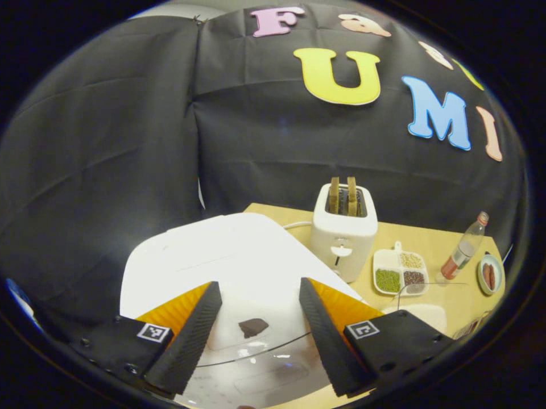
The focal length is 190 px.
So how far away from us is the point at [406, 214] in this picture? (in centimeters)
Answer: 65.7
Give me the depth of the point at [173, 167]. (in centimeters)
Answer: 67.9
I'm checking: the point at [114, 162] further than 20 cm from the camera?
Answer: yep
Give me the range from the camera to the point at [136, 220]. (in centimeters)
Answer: 56.8
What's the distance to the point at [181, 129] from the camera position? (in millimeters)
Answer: 668
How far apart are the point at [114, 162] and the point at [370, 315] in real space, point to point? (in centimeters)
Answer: 77.3
